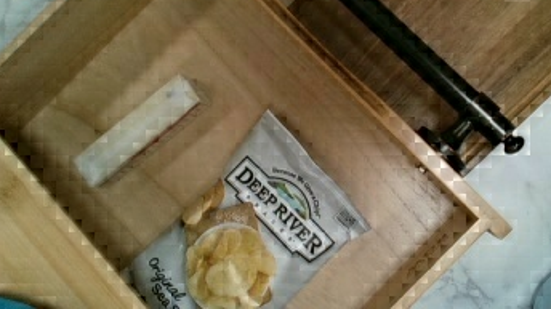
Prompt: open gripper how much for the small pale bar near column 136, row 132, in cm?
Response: My estimate is 3.2 centimetres.

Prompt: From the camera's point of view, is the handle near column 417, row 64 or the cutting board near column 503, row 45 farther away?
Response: The cutting board is the farther one.

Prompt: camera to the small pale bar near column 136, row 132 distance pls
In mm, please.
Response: Looks like 419 millimetres.

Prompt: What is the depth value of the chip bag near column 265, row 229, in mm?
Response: 398 millimetres.

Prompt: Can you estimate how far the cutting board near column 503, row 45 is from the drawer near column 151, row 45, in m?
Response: approx 0.325 metres

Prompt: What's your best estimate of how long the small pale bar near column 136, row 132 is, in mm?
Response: Approximately 121 millimetres.

